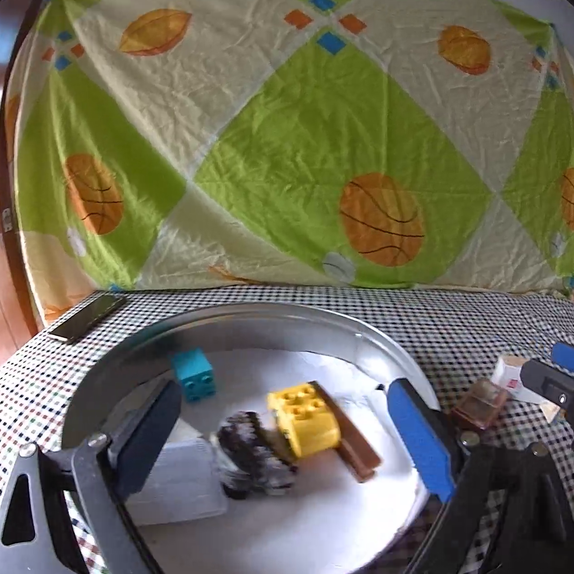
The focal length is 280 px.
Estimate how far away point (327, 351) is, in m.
0.295
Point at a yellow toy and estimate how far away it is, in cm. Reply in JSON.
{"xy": [309, 426], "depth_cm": 17.8}
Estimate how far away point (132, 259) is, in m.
0.450
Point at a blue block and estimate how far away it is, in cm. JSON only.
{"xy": [193, 371], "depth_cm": 23.4}
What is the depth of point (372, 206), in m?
0.413
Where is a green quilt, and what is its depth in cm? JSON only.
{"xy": [190, 140], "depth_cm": 36.9}
